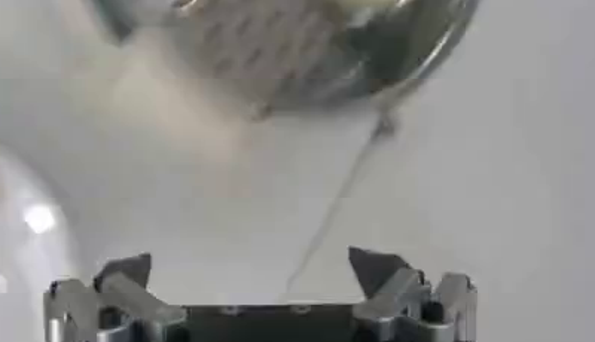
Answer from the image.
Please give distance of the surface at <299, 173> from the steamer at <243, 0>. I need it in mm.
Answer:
258
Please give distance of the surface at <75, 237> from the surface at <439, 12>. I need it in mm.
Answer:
350
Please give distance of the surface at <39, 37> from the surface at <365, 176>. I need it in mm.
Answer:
391
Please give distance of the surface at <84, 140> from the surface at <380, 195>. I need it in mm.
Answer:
361
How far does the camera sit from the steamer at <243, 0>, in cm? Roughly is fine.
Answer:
33
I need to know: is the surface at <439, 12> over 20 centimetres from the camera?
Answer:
Yes.
